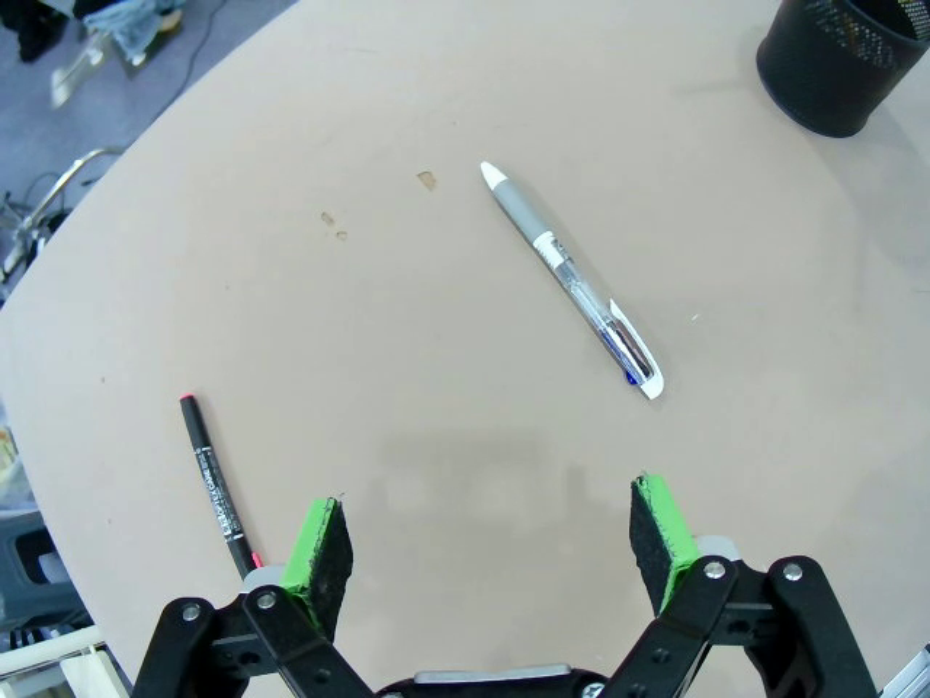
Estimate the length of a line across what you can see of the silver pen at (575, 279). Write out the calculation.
True size ≈ 14.1 cm
Edge pixels: (489, 162), (660, 393)
Apparent size = √((660 - 489)² + (393 - 162)²) = 287 px
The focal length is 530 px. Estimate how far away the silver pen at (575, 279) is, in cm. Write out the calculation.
Depth = focal length × true size / apparent size = 530 × 14.1 / 287 = 26.0 cm
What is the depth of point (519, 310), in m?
0.252
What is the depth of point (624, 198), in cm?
25.0
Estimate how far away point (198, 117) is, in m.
0.302
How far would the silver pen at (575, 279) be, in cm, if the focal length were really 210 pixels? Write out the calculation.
Depth = focal length × true size / apparent size = 210 × 14.1 / 287 = 10.3 cm
